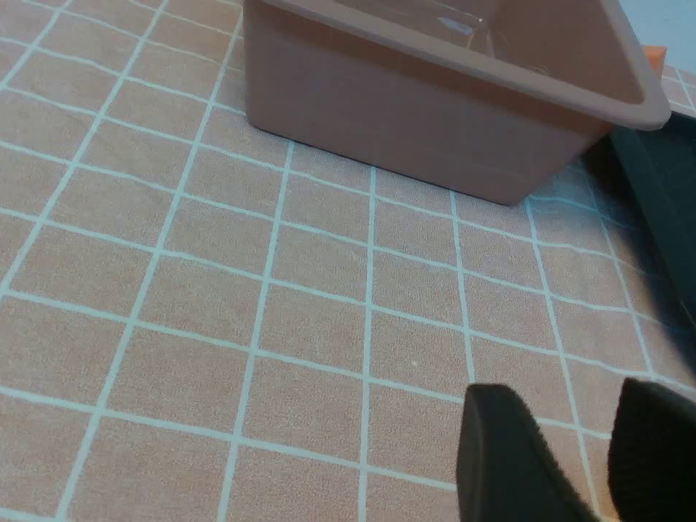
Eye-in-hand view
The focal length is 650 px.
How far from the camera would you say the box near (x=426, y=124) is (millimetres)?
333 millimetres

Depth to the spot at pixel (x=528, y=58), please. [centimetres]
47.5 centimetres

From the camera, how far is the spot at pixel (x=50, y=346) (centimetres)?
22.9 centimetres

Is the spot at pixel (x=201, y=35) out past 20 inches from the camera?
no

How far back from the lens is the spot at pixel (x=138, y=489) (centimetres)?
20.5 centimetres

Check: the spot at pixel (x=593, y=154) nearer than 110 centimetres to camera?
yes

